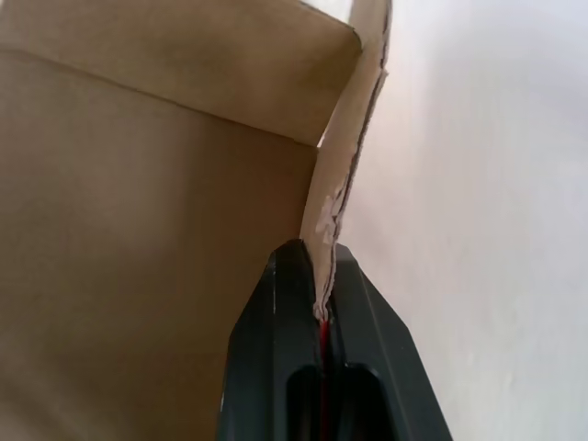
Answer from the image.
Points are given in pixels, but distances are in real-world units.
So how far is the point at <277, 125> from the point at <265, 295>?
6.8 centimeters
How far off is the point at <24, 93> from whoever took this picture?
11.1 centimeters
Tell me how far into the scene the point at <196, 123> sits, measured from the camera.
11.7 centimeters
How much distance lies between the point at <280, 272> and the point at <333, 306>, point to point?
1.3 centimeters
Tell me: the point at <280, 272> or the point at <70, 99>, which is nearer the camera?
the point at <280, 272>
